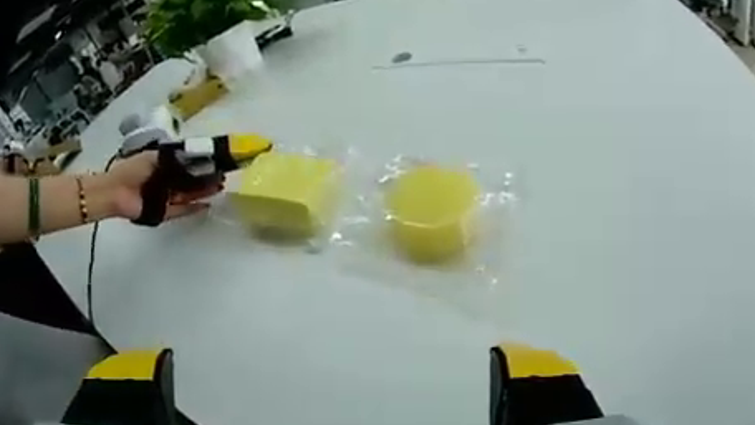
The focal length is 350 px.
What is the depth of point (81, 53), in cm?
435.8
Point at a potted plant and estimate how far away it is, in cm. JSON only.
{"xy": [216, 10], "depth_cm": 68.3}
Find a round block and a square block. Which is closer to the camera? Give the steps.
Round block: pixel (432, 207), depth ≈ 26.9 cm
Square block: pixel (283, 192), depth ≈ 34.4 cm
Depths: 26.9 < 34.4
Closer: round block
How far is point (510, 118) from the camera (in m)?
0.36
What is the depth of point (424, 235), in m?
0.27
